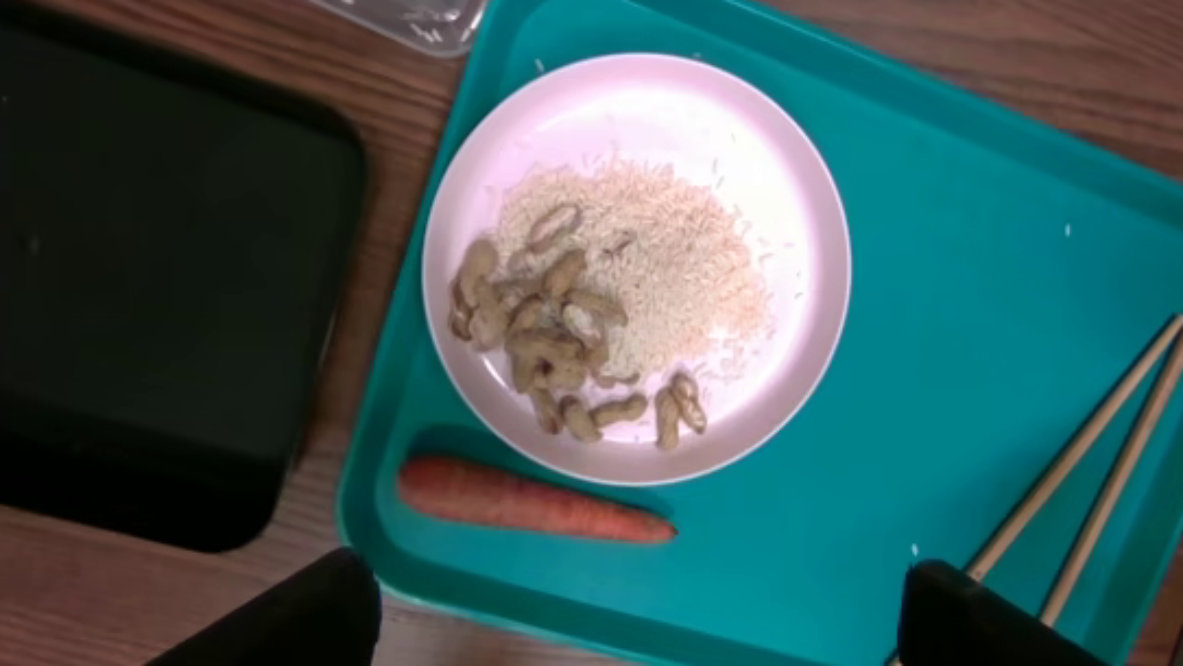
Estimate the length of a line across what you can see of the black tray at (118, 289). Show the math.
Physical size ≈ 20.4 cm
Opposite edges: (49, 511), (163, 51)
Size in pixels = √((163 - 49)² + (511 - 51)²) = 474 px
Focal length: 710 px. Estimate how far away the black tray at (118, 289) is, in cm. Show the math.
Depth = focal length × physical size / size in pixels = 710 × 20.4 / 474 = 30.6 cm
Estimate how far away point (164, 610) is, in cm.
32.5
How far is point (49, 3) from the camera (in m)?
0.283
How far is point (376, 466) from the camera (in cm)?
32.1
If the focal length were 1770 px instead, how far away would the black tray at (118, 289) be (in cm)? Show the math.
Depth = focal length × physical size / size in pixels = 1770 × 20.4 / 474 = 76.2 cm
